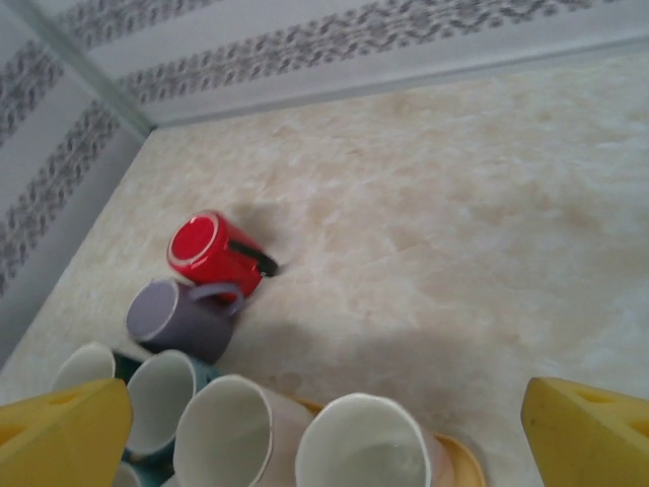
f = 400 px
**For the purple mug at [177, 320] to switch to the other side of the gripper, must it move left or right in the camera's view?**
right

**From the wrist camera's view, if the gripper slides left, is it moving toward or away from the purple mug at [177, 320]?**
toward

